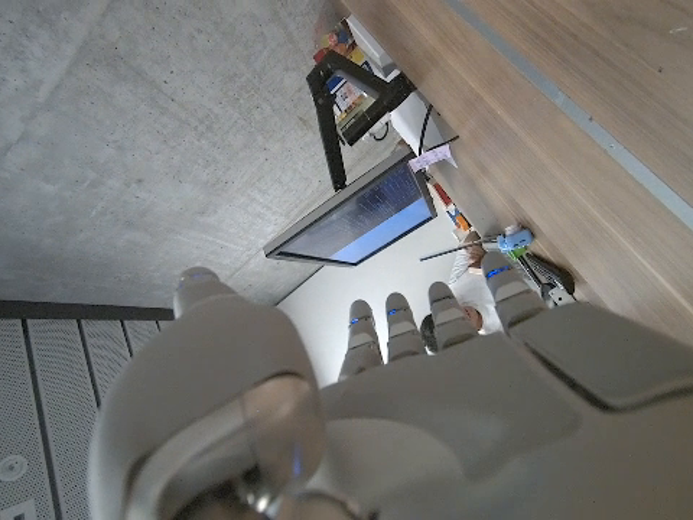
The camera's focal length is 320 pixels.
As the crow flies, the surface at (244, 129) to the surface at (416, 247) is 1.54 m.
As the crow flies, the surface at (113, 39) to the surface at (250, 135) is 0.50 m.
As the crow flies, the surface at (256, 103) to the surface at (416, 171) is 0.75 m.
